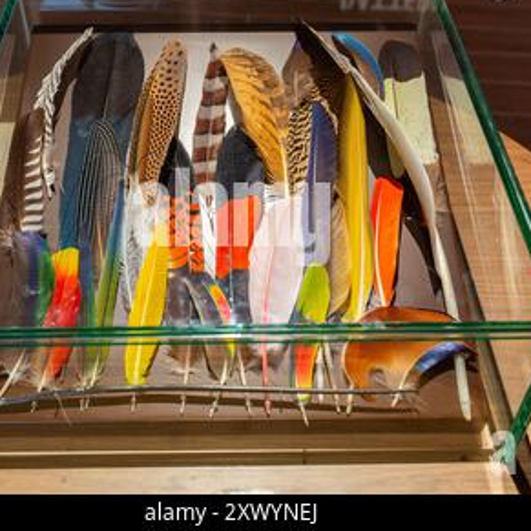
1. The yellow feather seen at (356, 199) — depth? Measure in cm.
I'd say 132.4 centimetres.
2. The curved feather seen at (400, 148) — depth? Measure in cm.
I'd say 136.4 centimetres.
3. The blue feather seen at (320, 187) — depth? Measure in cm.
I'd say 133.2 centimetres.
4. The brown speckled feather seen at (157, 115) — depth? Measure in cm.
I'd say 140.7 centimetres.
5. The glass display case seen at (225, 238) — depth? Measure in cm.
I'd say 129.1 centimetres.
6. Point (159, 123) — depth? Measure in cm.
I'd say 139.9 centimetres.
